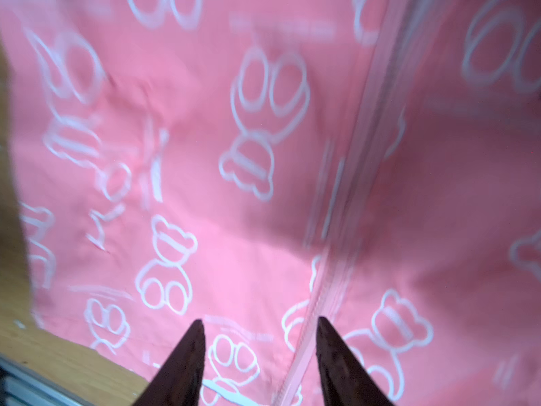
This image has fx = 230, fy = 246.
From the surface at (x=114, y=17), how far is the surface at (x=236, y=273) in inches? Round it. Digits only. 5
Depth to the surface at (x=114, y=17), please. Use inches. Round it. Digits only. 4
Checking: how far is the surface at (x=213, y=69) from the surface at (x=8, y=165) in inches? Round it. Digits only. 7
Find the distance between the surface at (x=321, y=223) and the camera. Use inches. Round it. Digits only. 5
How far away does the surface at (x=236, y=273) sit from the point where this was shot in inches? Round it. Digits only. 6
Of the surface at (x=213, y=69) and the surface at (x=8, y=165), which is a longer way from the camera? surface at (x=8, y=165)
